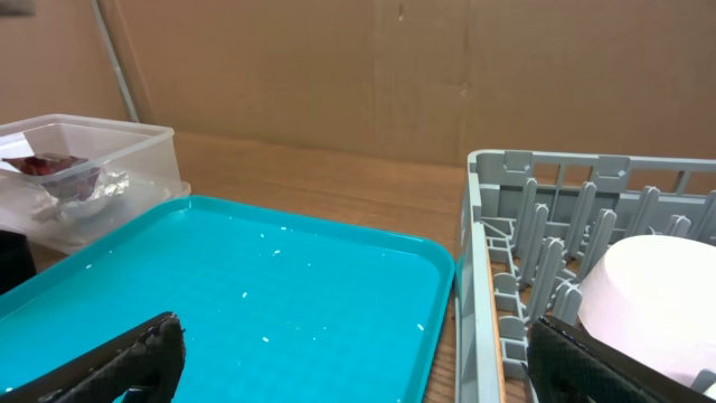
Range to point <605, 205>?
39 centimeters

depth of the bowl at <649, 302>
21 centimeters

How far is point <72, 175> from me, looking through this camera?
40 centimeters

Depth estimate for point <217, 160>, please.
69 centimeters

